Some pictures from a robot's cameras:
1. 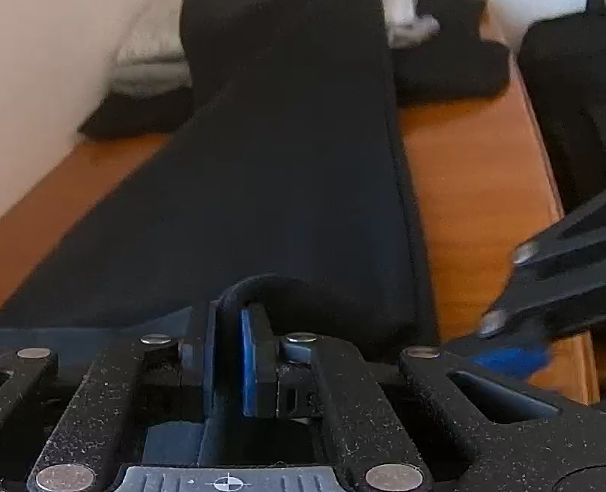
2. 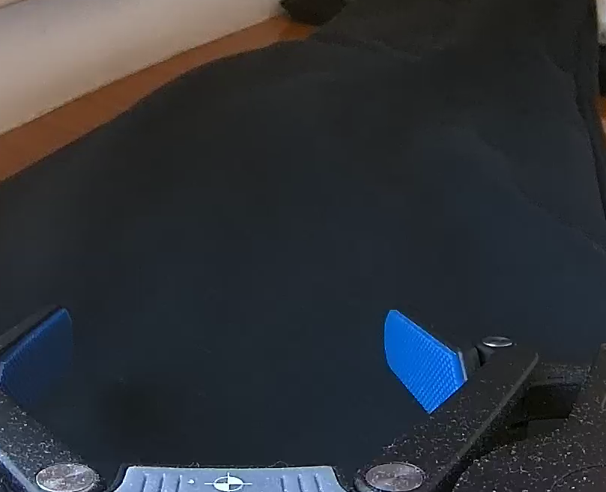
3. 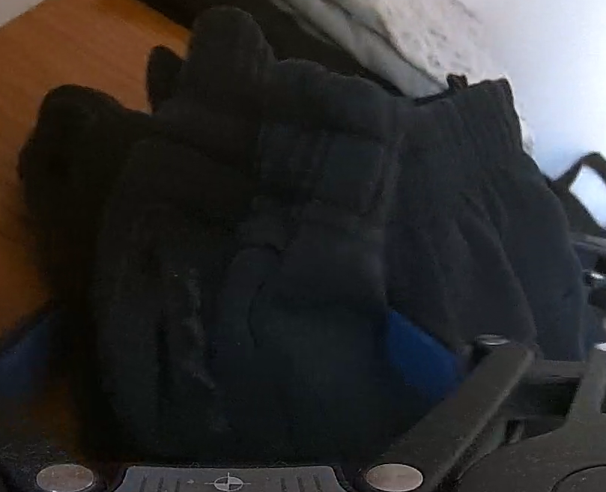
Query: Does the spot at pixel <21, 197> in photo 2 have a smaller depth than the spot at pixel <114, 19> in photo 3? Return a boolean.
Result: True
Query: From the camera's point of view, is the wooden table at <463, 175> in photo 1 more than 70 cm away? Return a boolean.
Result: False
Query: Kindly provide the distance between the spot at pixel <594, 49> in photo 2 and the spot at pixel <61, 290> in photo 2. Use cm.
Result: Approximately 43.0 cm.
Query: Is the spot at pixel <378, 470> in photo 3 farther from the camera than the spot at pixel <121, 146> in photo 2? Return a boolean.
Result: False
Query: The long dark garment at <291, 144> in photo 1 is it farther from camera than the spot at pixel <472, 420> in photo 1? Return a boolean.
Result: True
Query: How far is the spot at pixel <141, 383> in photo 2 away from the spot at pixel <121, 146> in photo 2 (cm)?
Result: Approximately 13.7 cm.
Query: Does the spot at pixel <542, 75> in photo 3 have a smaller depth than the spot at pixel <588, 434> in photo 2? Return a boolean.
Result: False
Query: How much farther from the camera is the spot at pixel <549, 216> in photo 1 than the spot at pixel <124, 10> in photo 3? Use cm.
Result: 4.3 cm.
